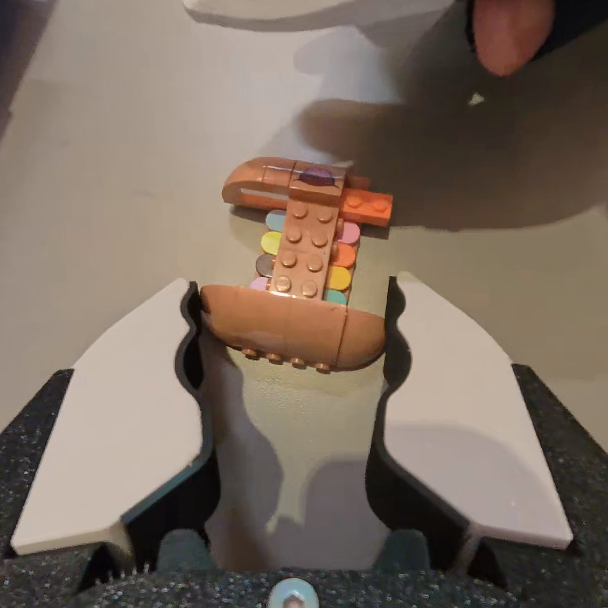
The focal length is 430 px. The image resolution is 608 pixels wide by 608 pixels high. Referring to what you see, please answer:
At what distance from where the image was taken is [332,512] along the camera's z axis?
132mm

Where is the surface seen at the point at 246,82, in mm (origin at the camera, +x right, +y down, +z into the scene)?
(-22, -85, 167)

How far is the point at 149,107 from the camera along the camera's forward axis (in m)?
0.167

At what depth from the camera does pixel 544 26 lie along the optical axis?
0.291 feet

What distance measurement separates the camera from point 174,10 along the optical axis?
0.176 meters

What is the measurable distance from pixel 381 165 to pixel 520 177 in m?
0.048

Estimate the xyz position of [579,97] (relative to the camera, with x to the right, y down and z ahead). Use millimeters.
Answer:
(98, -74, 157)

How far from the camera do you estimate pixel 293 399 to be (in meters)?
0.140

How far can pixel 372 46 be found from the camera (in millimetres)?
167

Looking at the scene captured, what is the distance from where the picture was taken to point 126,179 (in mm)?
161

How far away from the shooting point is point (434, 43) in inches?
6.51

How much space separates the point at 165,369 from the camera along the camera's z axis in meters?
0.089

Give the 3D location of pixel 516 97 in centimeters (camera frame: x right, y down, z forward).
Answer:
(7.6, -7.4, 15.9)
